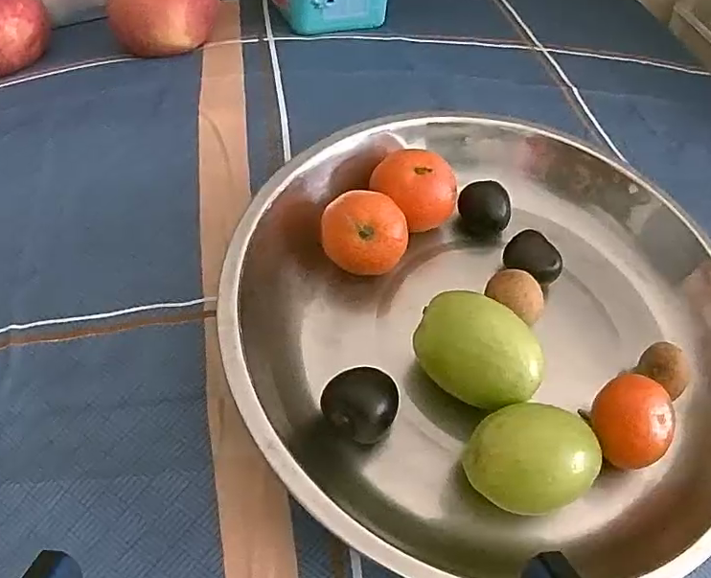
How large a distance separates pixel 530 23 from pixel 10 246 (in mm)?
412

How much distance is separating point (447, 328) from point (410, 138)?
111 millimetres

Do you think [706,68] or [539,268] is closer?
[539,268]

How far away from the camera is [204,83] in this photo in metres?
0.336

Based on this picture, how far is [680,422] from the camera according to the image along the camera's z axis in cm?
22.2

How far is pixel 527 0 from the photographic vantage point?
468 mm

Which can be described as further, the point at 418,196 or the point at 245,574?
the point at 418,196

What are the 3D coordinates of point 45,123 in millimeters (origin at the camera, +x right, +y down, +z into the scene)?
(-183, -109, 313)

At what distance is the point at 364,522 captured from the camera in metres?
0.175

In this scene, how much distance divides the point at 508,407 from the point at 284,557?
0.093 m

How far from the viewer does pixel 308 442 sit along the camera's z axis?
7.78 inches

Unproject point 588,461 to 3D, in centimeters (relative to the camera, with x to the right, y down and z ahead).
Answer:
(8.0, 5.5, 18.1)

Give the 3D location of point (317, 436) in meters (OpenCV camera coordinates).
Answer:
(-0.013, 0.052, 0.204)

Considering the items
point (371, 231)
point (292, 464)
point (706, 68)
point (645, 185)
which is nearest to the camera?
point (292, 464)

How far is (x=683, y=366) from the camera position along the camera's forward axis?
0.222 meters

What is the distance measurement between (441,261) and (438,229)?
1.9 centimetres

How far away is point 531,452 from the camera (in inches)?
7.07

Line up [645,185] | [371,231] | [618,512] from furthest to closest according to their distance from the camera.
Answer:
[645,185], [371,231], [618,512]

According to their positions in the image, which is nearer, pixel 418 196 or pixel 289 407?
pixel 289 407

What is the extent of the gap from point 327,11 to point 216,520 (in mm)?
338

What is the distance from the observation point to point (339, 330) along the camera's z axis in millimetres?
240

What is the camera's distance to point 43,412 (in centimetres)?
20.8

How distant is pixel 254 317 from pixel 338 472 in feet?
0.210
